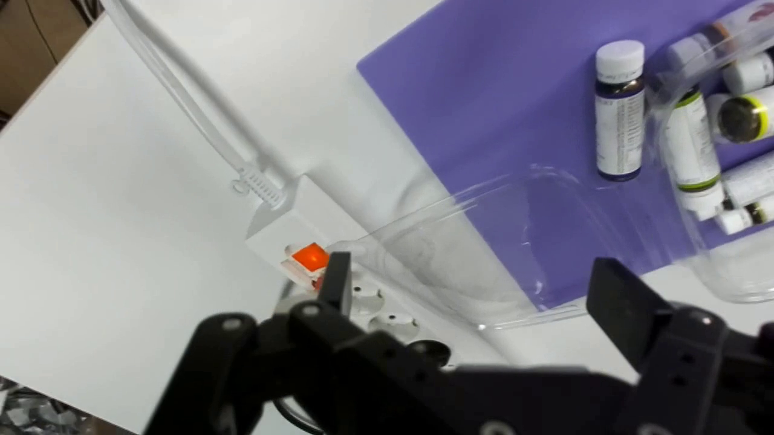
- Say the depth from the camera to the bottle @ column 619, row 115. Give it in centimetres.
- The bottle @ column 619, row 115 sits about 25.0 centimetres away.
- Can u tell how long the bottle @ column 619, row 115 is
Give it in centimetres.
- Approximately 8.6 centimetres.
